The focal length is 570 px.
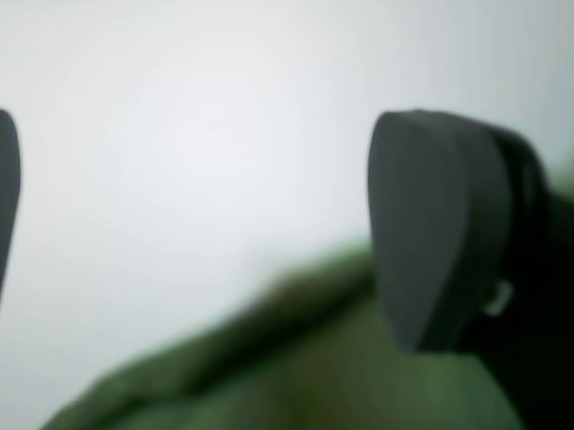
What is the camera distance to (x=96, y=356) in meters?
0.214

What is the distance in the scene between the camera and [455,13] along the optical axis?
19.5cm

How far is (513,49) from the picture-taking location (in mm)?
190

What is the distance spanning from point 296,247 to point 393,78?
6.6cm

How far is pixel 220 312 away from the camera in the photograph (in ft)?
0.667

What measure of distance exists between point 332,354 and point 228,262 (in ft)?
0.154

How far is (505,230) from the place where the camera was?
74 mm

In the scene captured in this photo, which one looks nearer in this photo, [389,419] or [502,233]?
[502,233]

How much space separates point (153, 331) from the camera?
0.685 ft

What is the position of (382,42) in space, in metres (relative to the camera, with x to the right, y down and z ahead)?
(0.032, -0.060, 0.200)

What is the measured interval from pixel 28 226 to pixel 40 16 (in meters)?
0.096

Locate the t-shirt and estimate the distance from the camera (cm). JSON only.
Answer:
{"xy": [302, 426], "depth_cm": 19.4}

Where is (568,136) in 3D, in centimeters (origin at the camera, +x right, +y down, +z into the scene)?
(8.4, -2.4, 18.5)

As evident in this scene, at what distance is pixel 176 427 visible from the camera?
0.204m

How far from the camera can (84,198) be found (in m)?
0.221

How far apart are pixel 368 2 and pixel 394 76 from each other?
0.030 m

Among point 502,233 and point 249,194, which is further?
point 249,194

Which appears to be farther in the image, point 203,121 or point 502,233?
point 203,121
